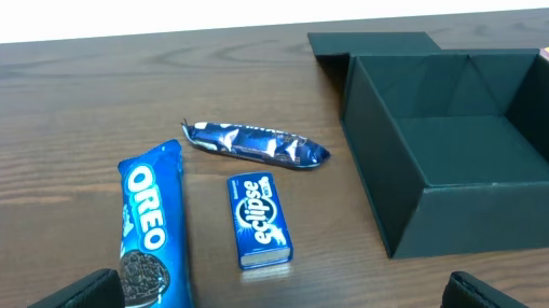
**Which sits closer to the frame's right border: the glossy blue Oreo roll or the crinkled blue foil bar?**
the crinkled blue foil bar

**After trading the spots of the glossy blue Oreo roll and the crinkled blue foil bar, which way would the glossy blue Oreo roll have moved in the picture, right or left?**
right

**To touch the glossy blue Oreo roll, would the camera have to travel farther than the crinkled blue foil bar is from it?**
no

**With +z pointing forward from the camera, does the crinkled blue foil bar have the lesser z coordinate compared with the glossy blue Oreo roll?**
no

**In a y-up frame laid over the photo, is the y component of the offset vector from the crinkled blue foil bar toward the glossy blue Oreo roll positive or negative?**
negative

